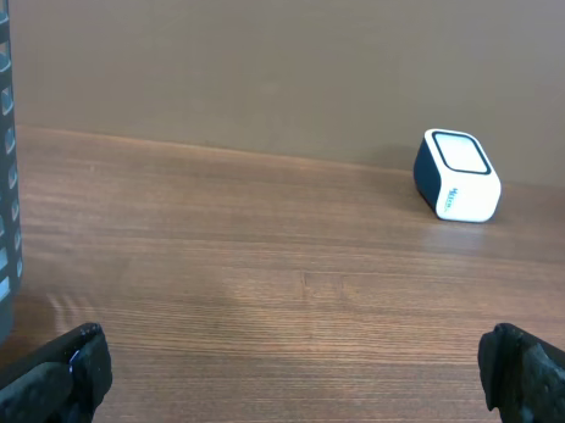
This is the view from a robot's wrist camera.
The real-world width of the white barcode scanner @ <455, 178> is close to 12 cm.
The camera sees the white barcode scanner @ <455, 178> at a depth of 51 cm.
